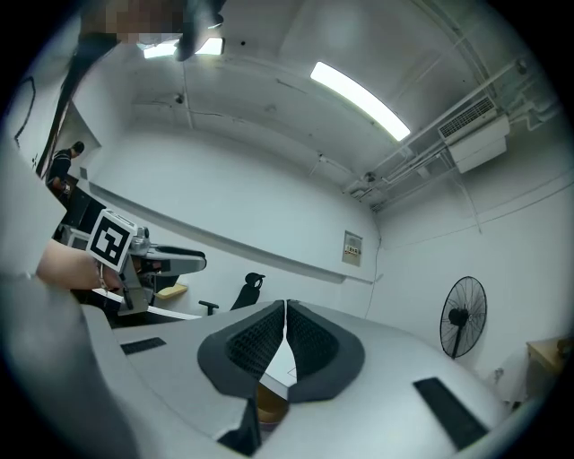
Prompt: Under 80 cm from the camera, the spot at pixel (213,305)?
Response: No

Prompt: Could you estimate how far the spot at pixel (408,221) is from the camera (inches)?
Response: ~80.4 in

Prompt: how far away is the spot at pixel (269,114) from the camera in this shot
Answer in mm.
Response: ~1743 mm

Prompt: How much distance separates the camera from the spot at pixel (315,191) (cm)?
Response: ~233.7 cm

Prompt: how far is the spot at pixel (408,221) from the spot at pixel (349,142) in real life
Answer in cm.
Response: ~181.0 cm

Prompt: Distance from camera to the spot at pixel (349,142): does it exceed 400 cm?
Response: No

